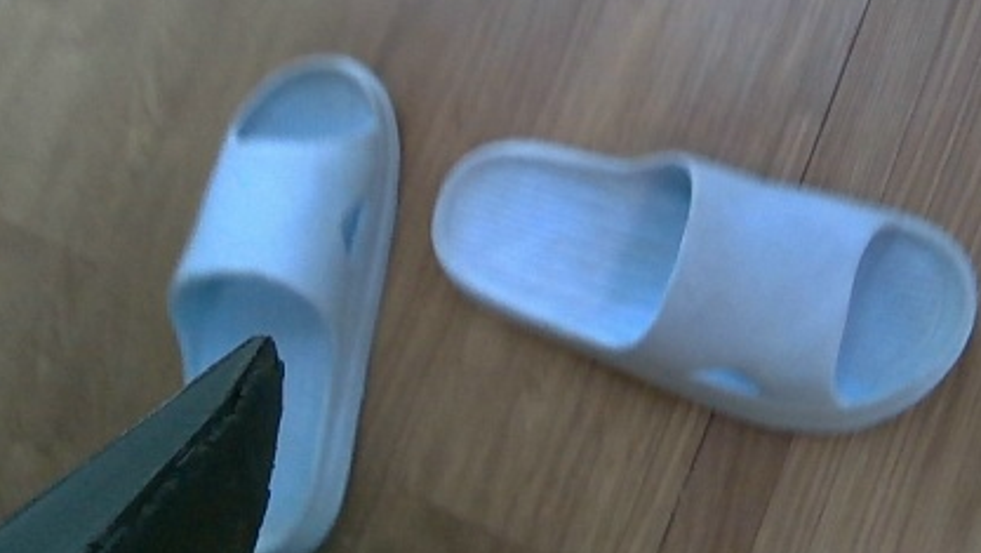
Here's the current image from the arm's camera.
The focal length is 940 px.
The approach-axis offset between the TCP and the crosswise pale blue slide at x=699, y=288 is 23.8 cm.
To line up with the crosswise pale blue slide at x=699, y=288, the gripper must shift right.
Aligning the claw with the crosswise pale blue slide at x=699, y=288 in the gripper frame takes 3.5 cm to the right and 17.3 cm down.
